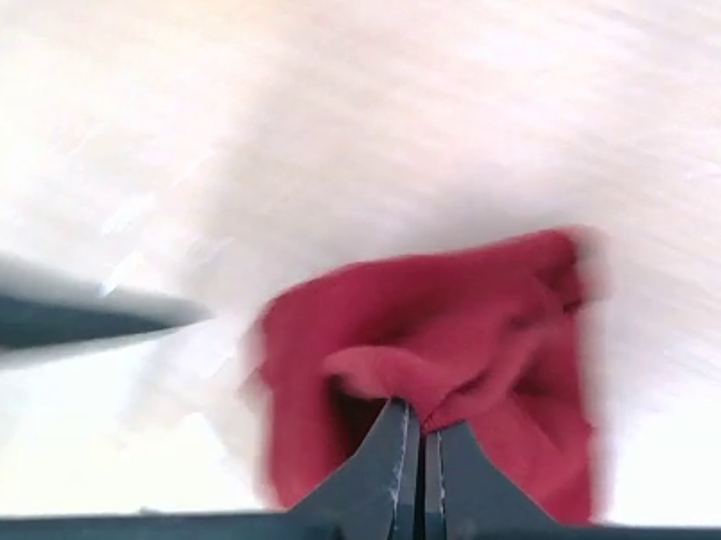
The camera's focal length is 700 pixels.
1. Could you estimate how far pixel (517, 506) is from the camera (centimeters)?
Depth: 8.4 cm.
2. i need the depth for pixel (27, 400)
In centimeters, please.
The camera is 50.0 cm from pixel (27, 400).
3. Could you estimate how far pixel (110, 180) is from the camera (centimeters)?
Around 50.8 cm.
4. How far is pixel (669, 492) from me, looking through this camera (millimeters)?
It's roughly 411 mm from the lens.
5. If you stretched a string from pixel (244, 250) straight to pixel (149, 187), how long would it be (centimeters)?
Straight line: 8.1 cm.
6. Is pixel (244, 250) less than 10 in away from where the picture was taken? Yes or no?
No.
